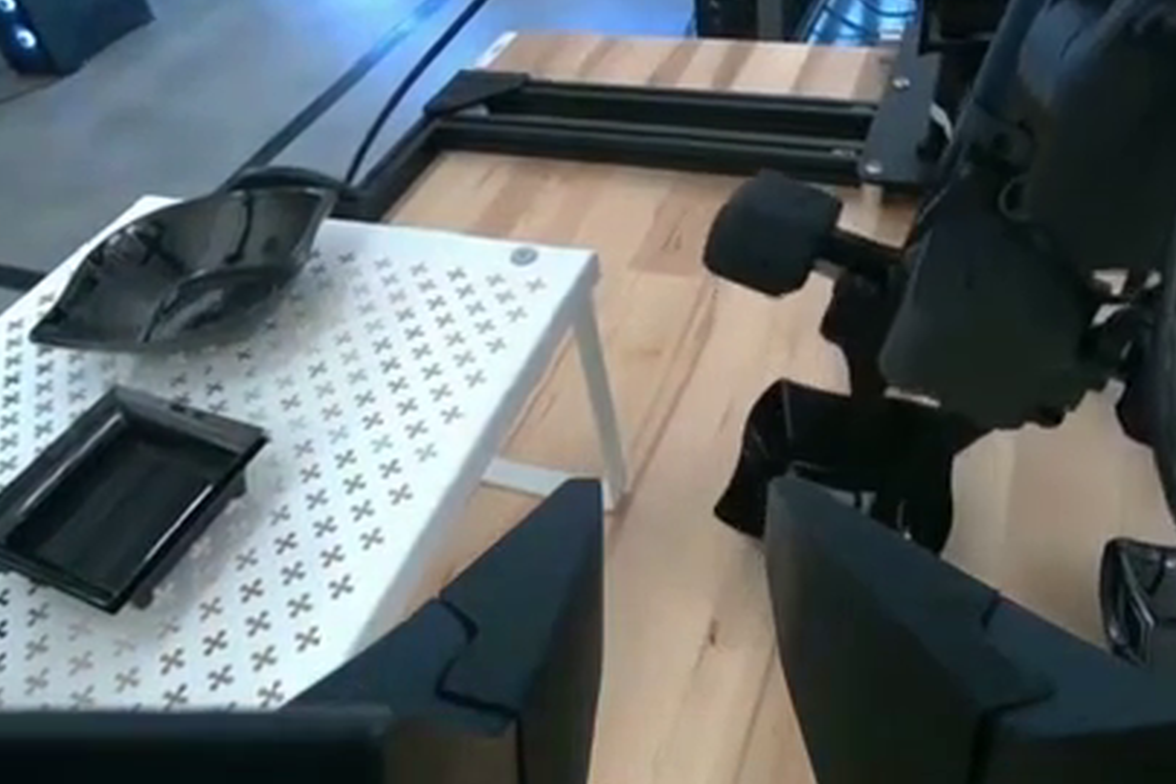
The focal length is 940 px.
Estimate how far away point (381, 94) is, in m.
2.666
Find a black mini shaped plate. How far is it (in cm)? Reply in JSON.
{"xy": [91, 524], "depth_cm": 26.2}
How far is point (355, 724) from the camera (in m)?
0.035
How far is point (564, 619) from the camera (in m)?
0.073
